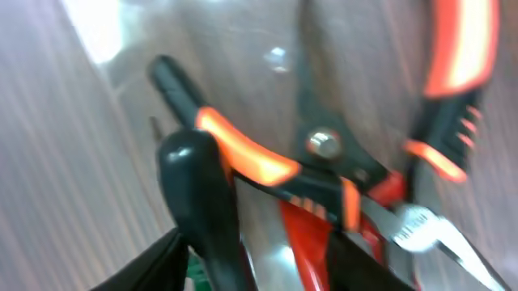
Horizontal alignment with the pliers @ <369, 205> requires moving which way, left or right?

right

